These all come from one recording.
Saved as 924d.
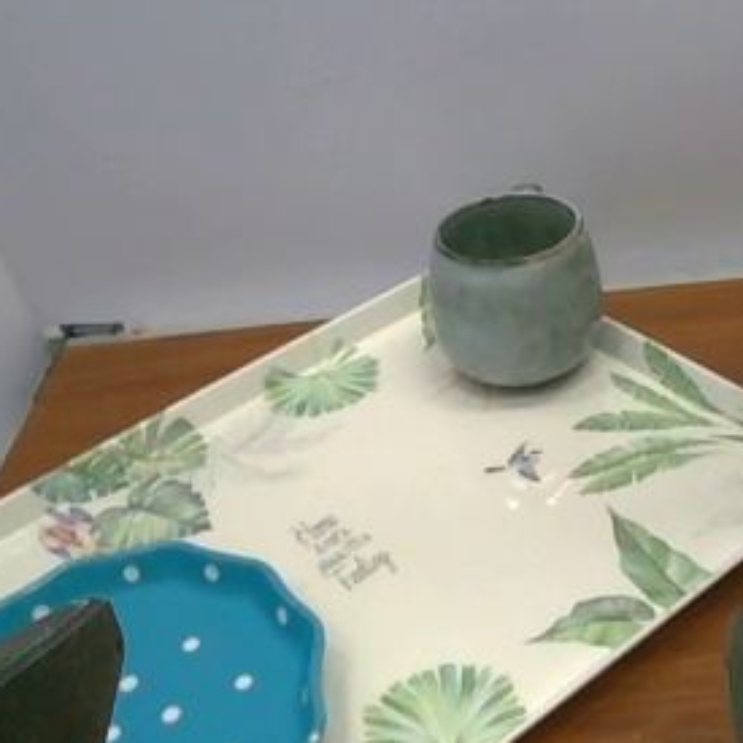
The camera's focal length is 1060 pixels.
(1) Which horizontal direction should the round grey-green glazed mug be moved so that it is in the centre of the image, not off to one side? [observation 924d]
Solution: left
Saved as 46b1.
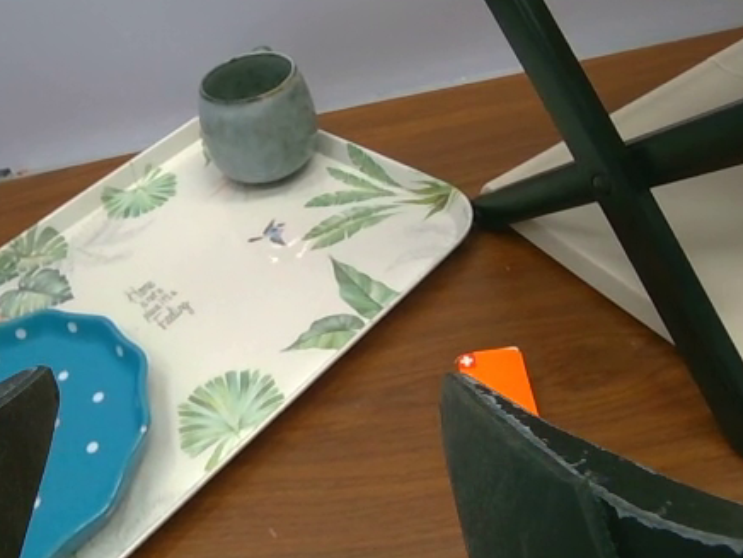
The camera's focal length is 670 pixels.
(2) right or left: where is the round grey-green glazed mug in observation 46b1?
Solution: left
